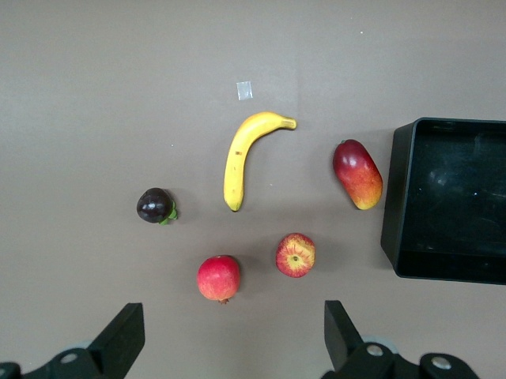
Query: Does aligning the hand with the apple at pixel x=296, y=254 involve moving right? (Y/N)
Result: Y
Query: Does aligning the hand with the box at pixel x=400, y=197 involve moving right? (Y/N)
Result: Y
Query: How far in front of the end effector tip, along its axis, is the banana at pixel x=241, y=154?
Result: 36.0 cm
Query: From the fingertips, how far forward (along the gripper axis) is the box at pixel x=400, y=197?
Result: 30.5 cm
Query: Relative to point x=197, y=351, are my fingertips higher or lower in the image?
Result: higher
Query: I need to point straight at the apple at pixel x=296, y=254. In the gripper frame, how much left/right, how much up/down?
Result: 7.8 cm to the right, 7.0 cm down
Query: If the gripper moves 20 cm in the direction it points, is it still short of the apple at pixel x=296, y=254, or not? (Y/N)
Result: Y
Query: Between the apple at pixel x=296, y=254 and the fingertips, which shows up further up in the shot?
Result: the apple at pixel x=296, y=254
